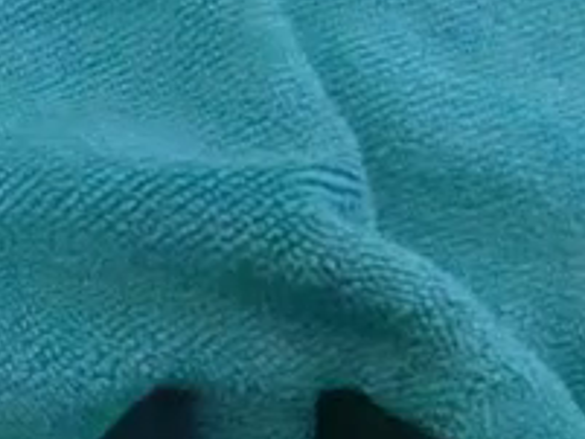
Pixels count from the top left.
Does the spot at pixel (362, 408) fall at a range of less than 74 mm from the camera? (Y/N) N
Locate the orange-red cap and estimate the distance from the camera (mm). I don't see the orange-red cap anywhere in the frame.
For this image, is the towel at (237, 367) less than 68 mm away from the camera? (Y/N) N
